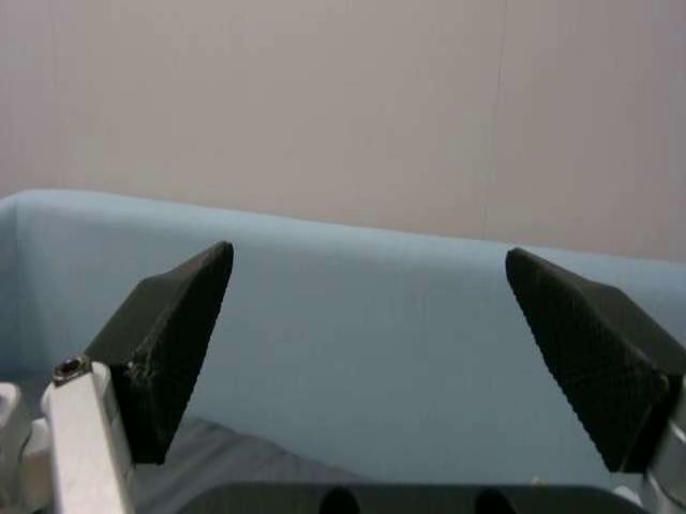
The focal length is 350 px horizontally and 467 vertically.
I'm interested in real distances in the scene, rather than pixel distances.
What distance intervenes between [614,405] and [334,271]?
0.975ft

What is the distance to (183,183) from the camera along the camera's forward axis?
1.791ft

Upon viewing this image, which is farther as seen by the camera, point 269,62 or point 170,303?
point 269,62

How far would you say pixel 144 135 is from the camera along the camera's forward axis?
0.562 m

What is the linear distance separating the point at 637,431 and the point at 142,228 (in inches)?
19.02

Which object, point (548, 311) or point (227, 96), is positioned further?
point (227, 96)

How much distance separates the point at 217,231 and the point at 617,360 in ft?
1.300

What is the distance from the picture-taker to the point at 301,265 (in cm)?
37.6

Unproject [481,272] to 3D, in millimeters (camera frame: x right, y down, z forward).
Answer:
(134, 9, 326)

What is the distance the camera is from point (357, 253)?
0.360m

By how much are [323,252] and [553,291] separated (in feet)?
0.919

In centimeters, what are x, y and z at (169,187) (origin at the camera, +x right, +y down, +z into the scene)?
(-27.1, -8.6, 55.4)

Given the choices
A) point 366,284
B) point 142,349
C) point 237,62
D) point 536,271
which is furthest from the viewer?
point 237,62

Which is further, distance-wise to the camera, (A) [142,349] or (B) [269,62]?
(B) [269,62]

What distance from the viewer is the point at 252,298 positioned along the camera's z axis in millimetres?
403

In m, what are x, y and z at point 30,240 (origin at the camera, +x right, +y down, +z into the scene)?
(-0.445, -0.021, 0.497)

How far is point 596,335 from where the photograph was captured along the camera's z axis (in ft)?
0.279

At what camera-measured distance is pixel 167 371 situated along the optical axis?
0.269 ft

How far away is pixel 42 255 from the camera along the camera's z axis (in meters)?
0.491

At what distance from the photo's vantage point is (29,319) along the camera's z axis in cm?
50.8

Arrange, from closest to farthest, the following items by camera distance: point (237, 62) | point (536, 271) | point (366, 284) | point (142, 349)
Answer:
1. point (142, 349)
2. point (536, 271)
3. point (366, 284)
4. point (237, 62)

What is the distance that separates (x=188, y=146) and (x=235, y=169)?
8.6 centimetres

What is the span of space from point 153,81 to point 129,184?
133 mm
